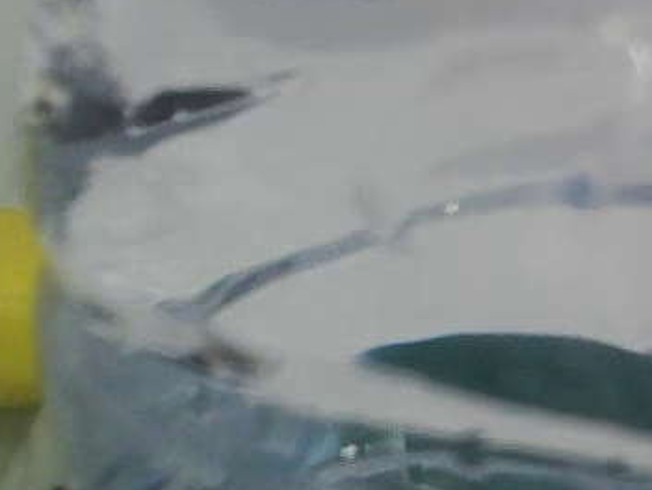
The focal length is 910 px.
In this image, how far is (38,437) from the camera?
0.598ft

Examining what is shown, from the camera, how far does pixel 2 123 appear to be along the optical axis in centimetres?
24.7

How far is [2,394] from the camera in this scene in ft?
0.57

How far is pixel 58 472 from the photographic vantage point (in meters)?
0.17

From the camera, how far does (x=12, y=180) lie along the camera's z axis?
24.2 cm
